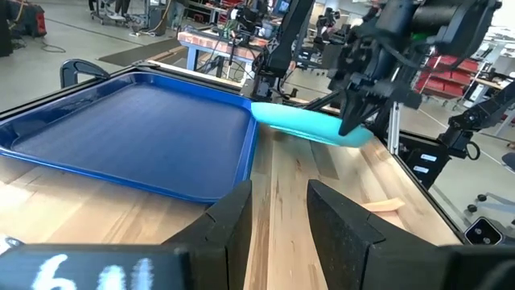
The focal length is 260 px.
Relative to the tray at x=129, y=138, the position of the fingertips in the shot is lower.
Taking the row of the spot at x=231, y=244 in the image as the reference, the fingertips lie above it.
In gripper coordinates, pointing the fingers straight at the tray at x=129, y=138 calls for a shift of 23.3 centimeters to the left and 8.1 centimeters down.
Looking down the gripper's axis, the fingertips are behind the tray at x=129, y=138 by 32.4 centimeters.
